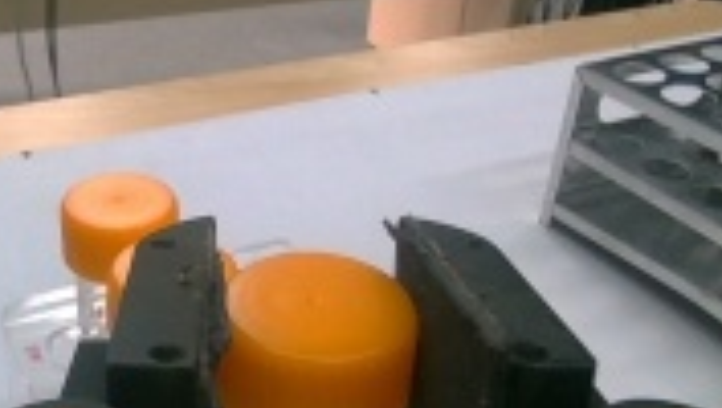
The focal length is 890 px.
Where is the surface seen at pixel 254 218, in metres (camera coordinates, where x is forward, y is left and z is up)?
(0.386, 0.047, -0.006)

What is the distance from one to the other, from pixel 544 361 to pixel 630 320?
0.927 feet

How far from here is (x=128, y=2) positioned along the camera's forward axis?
1589 millimetres

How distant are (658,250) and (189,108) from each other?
0.900ft

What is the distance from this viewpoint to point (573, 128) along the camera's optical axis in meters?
0.377

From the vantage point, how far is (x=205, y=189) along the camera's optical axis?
1.320 ft

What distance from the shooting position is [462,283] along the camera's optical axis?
9.4cm

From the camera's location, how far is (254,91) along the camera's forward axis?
0.548 m

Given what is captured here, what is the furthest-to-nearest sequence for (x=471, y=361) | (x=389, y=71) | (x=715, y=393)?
(x=389, y=71)
(x=715, y=393)
(x=471, y=361)

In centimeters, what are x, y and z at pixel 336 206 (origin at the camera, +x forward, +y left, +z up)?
(40.2, 1.2, -0.1)

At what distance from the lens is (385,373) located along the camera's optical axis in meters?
0.096

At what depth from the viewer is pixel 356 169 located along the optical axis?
435 mm

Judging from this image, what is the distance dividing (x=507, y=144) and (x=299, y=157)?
108 millimetres

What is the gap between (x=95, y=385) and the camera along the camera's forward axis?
0.274ft

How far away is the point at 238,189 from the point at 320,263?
0.296m

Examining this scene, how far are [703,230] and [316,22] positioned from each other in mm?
2338

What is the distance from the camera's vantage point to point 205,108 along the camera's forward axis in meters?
0.517

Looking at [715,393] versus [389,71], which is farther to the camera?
[389,71]

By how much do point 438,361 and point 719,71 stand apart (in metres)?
0.313

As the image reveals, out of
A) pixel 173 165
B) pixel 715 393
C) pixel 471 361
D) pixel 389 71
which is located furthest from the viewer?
pixel 389 71

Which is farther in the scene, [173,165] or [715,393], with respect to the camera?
[173,165]

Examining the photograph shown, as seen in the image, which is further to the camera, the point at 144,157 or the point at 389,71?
the point at 389,71

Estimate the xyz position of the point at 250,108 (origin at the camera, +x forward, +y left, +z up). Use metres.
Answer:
(0.523, 0.066, 0.056)
